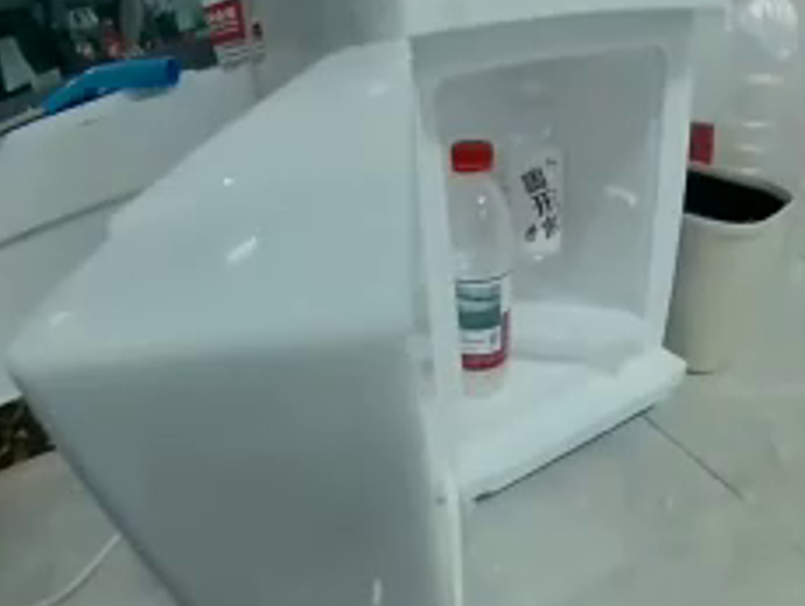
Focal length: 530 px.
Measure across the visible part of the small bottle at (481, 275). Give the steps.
True size ≈ 21.7 cm
Edges: (481, 141), (481, 394)
Size in the image = 394 - 141 = 253 px
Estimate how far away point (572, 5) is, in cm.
26.5
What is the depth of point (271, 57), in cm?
43.9
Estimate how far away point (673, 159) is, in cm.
42.2
